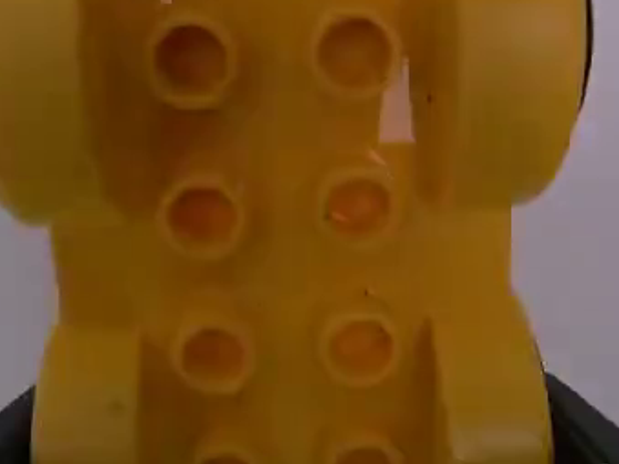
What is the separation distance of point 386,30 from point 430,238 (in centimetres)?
2.3

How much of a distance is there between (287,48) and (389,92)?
0.038 ft

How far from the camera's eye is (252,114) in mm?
73

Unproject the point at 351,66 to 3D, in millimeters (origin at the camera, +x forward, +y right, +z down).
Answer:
(71, 4, -17)

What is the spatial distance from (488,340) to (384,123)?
0.086 ft

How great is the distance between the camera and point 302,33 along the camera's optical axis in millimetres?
70

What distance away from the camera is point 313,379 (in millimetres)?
83

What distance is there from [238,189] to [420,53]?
0.077ft

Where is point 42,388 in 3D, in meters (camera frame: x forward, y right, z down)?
(0.077, -0.028, 0.017)

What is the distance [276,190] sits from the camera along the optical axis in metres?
0.08

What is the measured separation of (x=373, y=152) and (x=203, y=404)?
0.114 ft

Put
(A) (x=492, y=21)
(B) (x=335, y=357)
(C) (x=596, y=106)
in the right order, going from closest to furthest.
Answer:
1. (A) (x=492, y=21)
2. (B) (x=335, y=357)
3. (C) (x=596, y=106)

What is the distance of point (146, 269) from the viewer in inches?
3.11

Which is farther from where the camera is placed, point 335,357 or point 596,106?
point 596,106

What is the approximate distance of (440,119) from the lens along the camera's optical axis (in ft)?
0.22

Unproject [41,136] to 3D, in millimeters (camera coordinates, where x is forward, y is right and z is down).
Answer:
(62, -24, -9)

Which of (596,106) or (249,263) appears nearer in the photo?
(249,263)

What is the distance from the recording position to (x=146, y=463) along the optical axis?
79mm

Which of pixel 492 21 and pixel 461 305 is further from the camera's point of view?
pixel 461 305

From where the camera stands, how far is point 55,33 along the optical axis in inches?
2.33

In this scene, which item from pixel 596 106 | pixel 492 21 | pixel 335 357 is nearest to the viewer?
pixel 492 21

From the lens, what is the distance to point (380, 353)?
82 millimetres

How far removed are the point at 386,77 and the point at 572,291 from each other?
0.17m
